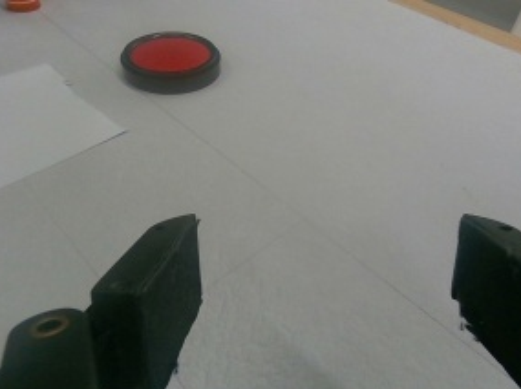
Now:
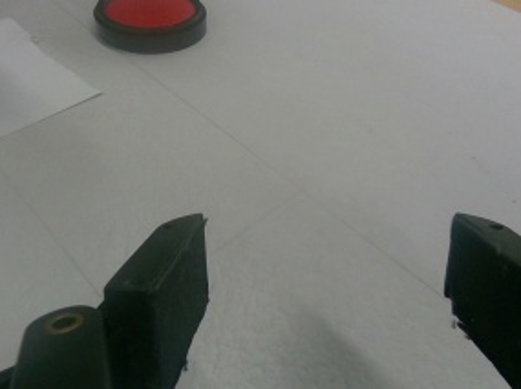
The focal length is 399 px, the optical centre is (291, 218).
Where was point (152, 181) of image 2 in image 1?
[171, 211]
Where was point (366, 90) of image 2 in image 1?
[365, 126]
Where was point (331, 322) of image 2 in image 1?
[329, 338]
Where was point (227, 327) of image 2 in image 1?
[236, 342]
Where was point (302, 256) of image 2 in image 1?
[304, 279]
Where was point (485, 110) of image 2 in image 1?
[476, 144]
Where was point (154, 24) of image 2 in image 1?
[174, 68]
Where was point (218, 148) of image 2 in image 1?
[230, 181]
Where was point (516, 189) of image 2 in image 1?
[503, 217]
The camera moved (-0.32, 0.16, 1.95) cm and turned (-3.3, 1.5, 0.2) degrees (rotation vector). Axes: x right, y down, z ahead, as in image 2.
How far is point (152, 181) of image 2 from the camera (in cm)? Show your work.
In image 1: (171, 211)
Lens distortion: small
Without the rotation = (171, 211) rotated by (3.3, -1.5, -0.2) degrees = (159, 188)
Disparity in x = 159 - 152 = 7 px, too small to triangulate
Estimated depth: about 17.6 cm
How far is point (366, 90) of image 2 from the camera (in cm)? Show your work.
In image 1: (365, 126)
Lens distortion: small
Without the rotation = (365, 126) rotated by (3.3, -1.5, -0.2) degrees = (355, 102)
Disparity in y = 102 - 90 = 12 px
Pixels from centre = 102 - 218 = -116 px
Depth = (focal length * move down - pixels from centre * move ahead) / disparity = (399 * 0.16 - (-116) * 1.95) / 12 = (63.84 - (-226.2)) / 12 = 290.04 / 12 = 24.2 cm
